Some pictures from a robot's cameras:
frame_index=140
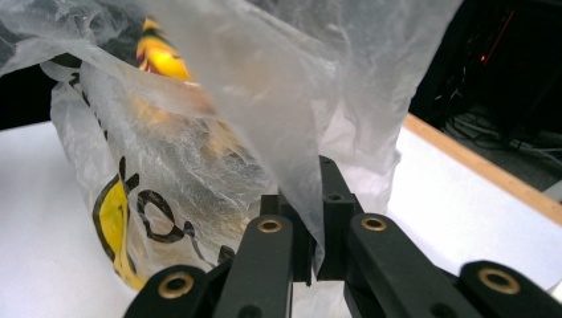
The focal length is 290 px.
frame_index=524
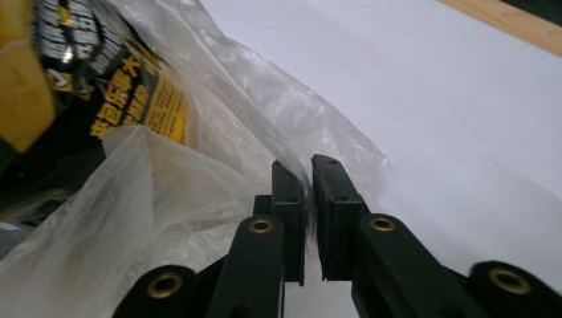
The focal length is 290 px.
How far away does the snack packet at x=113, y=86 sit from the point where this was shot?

It's roughly 10.6 centimetres from the lens.

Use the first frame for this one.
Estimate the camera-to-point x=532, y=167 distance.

It's about 142.8 centimetres away.

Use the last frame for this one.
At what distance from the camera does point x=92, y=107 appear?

9.7 centimetres or so.

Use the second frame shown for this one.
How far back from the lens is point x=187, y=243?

It's 14.6 centimetres away.

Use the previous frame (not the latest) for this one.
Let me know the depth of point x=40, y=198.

Maybe 28.3 centimetres.

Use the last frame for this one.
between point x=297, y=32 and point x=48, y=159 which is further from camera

It's point x=297, y=32.

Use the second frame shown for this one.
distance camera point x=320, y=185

8.8 centimetres.

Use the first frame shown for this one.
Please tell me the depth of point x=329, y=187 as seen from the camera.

8.8 centimetres or so.

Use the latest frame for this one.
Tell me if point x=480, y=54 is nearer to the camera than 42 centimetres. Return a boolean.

True

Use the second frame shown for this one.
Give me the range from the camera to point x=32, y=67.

Depth: 7.9 centimetres.

